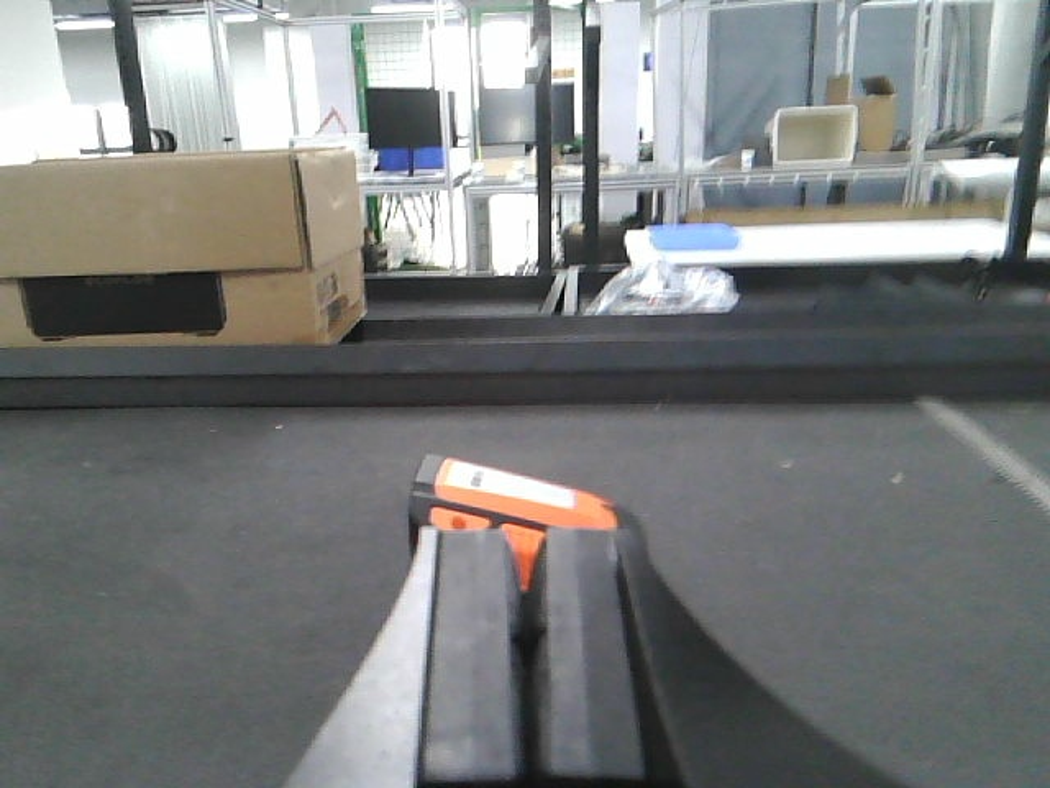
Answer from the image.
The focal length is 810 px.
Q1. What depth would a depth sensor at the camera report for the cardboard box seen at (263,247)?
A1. I'd estimate 97.6 cm.

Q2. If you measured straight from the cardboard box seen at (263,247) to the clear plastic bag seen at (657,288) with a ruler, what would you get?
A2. Straight line: 90.6 cm.

